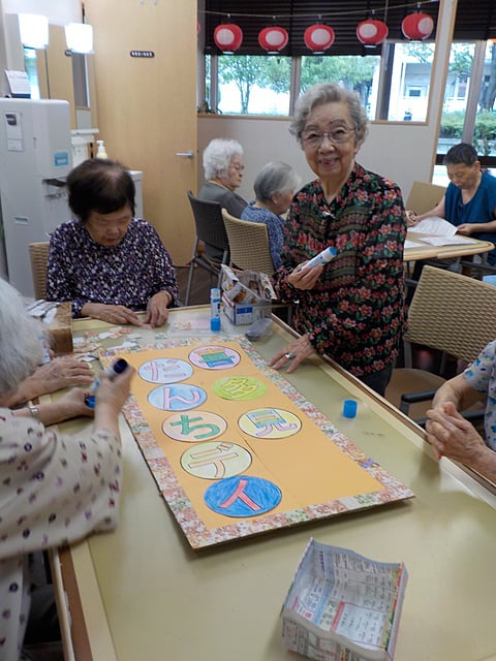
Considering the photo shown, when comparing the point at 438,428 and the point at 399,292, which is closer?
the point at 438,428

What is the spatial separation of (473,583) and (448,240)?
3008mm

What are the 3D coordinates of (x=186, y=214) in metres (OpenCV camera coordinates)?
(-0.58, -1.10, 5.27)

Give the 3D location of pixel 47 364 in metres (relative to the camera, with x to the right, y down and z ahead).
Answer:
(-0.53, 0.09, 1.46)

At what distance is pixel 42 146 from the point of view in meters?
3.80

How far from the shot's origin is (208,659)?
716mm

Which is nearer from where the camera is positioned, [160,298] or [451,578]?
[451,578]

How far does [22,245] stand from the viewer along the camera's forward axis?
13.4 ft

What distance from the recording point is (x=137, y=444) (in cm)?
116

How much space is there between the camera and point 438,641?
2.45 ft

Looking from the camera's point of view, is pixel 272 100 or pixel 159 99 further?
pixel 272 100

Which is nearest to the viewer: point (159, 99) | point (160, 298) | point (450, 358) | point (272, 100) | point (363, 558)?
point (363, 558)

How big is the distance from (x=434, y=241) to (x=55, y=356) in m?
2.66

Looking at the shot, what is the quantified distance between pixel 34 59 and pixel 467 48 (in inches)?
187

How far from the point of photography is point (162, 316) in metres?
1.86

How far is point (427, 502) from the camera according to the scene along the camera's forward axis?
1019mm

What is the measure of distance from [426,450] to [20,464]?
80 cm

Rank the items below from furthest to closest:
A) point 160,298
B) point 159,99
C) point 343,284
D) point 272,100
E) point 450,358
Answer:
point 272,100
point 159,99
point 450,358
point 160,298
point 343,284

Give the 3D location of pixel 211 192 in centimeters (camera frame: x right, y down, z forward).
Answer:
(-26, -97, 393)

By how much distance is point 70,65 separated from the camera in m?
4.73

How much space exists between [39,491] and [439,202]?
3.98m

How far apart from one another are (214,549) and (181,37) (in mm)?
4942

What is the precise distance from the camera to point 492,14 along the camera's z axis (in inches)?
235
